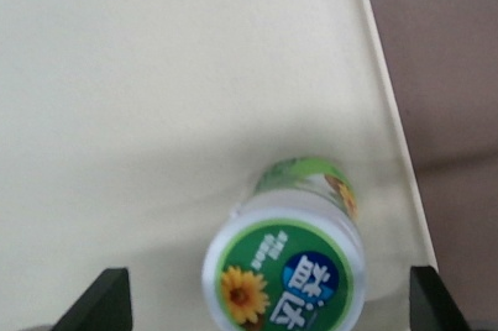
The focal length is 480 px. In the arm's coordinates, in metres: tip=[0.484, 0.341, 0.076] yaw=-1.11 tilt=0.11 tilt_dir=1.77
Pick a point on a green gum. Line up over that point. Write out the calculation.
Green gum: pixel (284, 284)
Spot straight below the gripper: (277, 264)
Error right in the picture ≈ 0.002 m
Error up in the picture ≈ -0.007 m
Picture right, in the arm's axes = (cos(yaw), sin(yaw)) = (cos(-1.11), sin(-1.11)) = (0.445, -0.896)
Picture up, in the arm's axes = (-sin(yaw), cos(yaw)) = (0.896, 0.445)
Move = error right * picture right + error up * picture up = 0.002 * (0.445, -0.896) + (-0.007) * (0.896, 0.445) = (-0.005, -0.005) m
New position = tip + move = (0.484, 0.341) + (-0.005, -0.005) = (0.479, 0.336) m
Distance to move = sqrt((-0.005)^2 + (-0.005)^2) = 0.007 m
Lined up before the move (within 0.02 m)? 0.007 < 0.02, so yes
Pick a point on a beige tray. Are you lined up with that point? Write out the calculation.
Beige tray: pixel (89, 58)
Spot straight below the gripper: (277, 264)
Error right in the picture ≈ -0.107 m
Error up in the picture ≈ 0.072 m
Picture right, in the arm's axes = (cos(yaw), sin(yaw)) = (cos(-1.11), sin(-1.11)) = (0.445, -0.896)
Picture up, in the arm's axes = (-sin(yaw), cos(yaw)) = (0.896, 0.445)
Move = error right * picture right + error up * picture up = -0.107 * (0.445, -0.896) + 0.072 * (0.896, 0.445) = (0.017, 0.128) m
New position = tip + move = (0.484, 0.341) + (0.017, 0.128) = (0.501, 0.469) m
Distance to move = sqrt(0.017^2 + 0.128^2) = 0.129 m
Lined up (within 0.02 m)? 0.129 >= 0.02, so no
